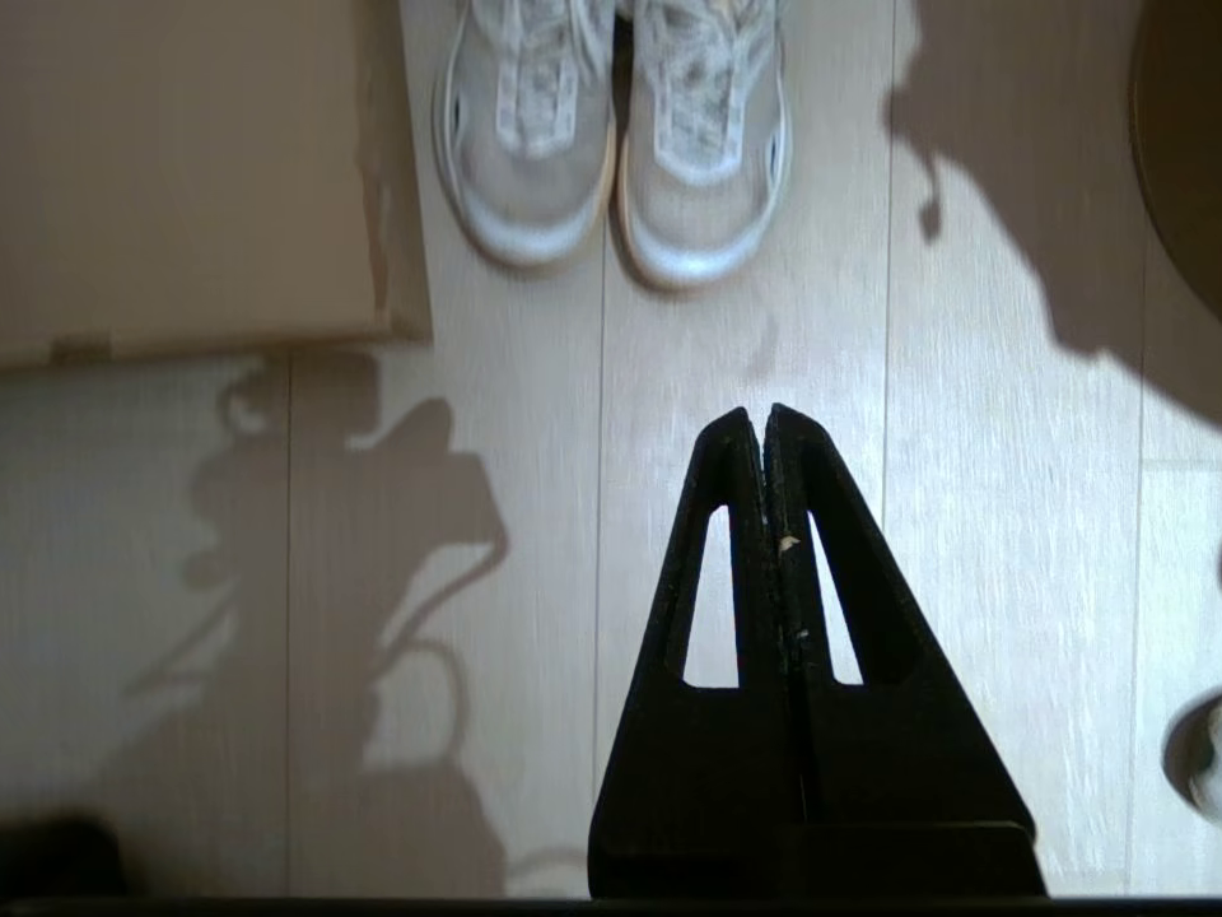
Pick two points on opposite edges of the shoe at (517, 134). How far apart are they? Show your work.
True span ~ 12.5 cm
Endpoints: (434, 134), (614, 134)
Apparent span = 614 - 434 = 180 px
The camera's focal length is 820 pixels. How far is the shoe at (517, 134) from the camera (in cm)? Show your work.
Depth = focal length * true span / apparent span = 820 * 12.5 / 180 = 56.9 cm
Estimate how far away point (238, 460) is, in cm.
56.9
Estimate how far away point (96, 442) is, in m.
0.555
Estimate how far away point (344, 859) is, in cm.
58.5
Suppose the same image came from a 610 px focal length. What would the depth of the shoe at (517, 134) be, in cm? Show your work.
Depth = focal length * true span / apparent span = 610 * 12.5 / 180 = 42.4 cm
